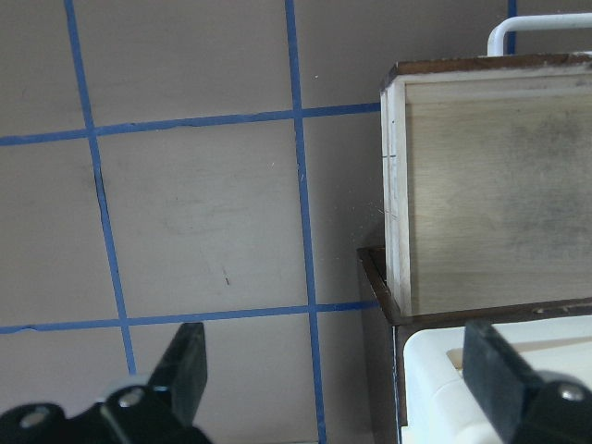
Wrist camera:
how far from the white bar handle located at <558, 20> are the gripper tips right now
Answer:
Roughly 32.3 centimeters
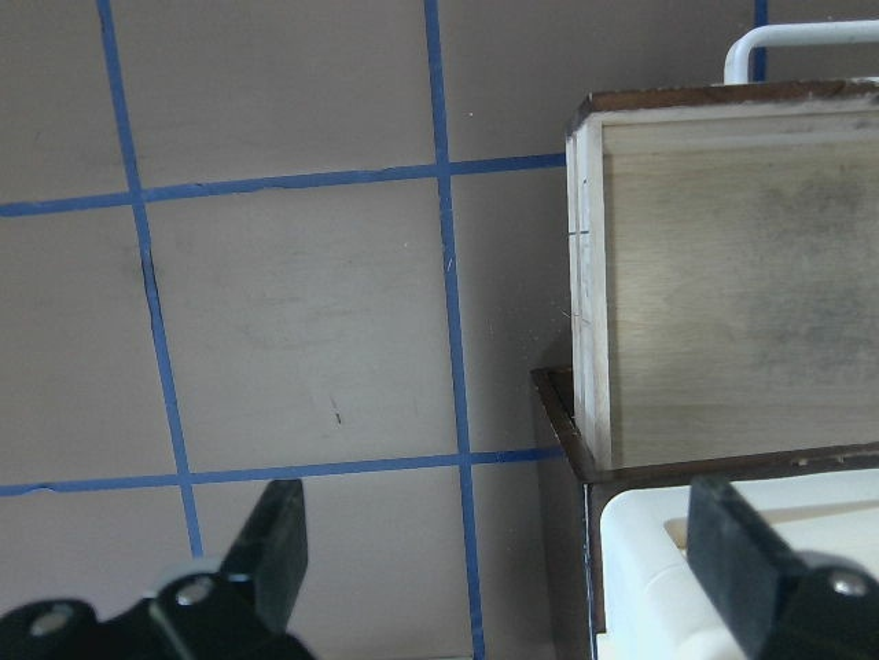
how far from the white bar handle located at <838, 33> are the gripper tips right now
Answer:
Roughly 32.8 centimeters
